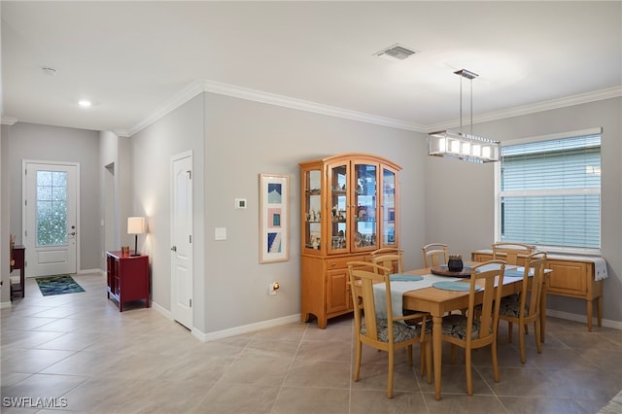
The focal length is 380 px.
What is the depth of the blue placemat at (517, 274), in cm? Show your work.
Opposite edges: (504, 273), (533, 274)
Actual size ≈ 27.8 cm
Size in the image = √((533 − 504)² + (274 − 273)²) = 29 px
Depth = focal length × actual size / size in the image = 380 × 27.8 / 29 = 364.3 cm
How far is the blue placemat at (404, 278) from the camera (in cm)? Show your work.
Opposite edges: (389, 277), (423, 277)
Actual size ≈ 31.3 cm
Size in the image = 423 − 389 = 34 px
Depth = focal length × actual size / size in the image = 380 × 31.3 / 34 = 349.8 cm
